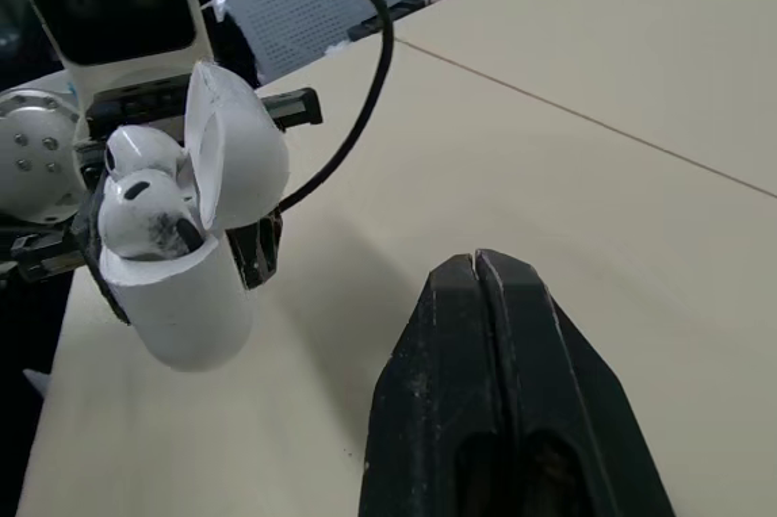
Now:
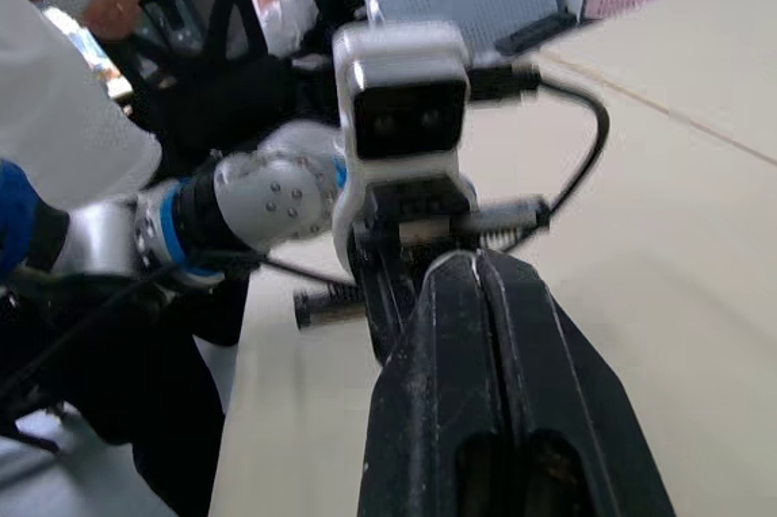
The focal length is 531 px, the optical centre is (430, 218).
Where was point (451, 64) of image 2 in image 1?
moved
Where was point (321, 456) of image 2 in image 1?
[147, 452]
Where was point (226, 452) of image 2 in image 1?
[38, 471]
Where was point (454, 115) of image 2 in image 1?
moved
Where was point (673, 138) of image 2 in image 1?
[496, 103]
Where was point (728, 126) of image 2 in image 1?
[542, 88]
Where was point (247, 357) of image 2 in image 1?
[66, 368]
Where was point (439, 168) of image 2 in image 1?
moved
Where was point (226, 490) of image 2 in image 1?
[35, 511]
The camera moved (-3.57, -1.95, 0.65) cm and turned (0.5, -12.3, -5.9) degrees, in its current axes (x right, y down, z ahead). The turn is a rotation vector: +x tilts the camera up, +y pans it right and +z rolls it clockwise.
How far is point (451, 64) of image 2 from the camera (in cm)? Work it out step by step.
Same point in image 1: it moved, so can't triangulate
Estimated depth ≈ 17.5 cm
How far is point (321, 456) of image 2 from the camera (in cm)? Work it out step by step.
Same point in image 1: (147, 452)
Lens distortion: small
With the camera's turn undone = (147, 452) rotated by (-0.5, 12.3, 5.9) degrees = (259, 415)
Parallax in x = 259 − 321 = -62 px
Pixels from centre = 259 − 430 = -171 px
Depth = (focal length × move right − pixels from centre × move ahead) ÷ parallax = (531 × (-3.57) − (-171) × 0.65) ÷ (-62) = (-1895.67 − (-111.15)) ÷ (-62) = -1784.52 ÷ (-62) = 28.8 cm
